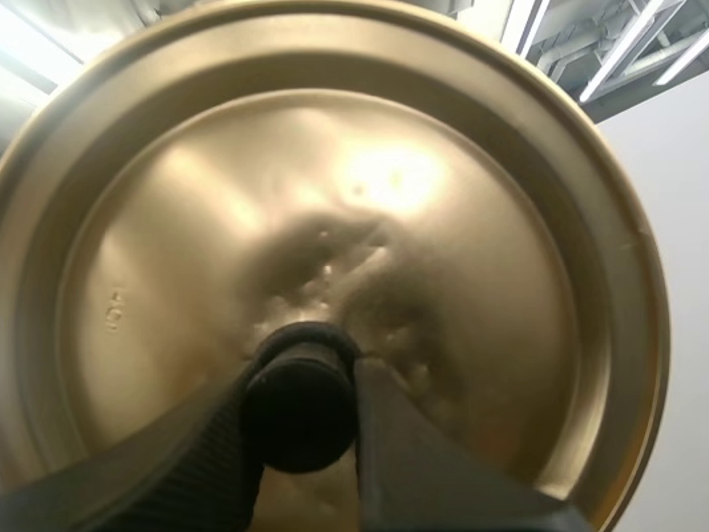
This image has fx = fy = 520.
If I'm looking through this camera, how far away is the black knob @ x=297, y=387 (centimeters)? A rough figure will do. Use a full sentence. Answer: The camera sees the black knob @ x=297, y=387 at a depth of 11 centimeters.
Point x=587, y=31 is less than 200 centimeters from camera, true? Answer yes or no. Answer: No
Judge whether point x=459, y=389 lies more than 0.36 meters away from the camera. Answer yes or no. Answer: No
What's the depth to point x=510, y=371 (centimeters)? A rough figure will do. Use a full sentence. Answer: The z-distance from the camera to point x=510, y=371 is 15 centimeters.
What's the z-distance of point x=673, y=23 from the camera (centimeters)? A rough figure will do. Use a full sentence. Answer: From the viewpoint of this photo, point x=673, y=23 is 476 centimeters away.
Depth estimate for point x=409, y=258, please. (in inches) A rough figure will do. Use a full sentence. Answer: From the lens, point x=409, y=258 is about 6 inches away.
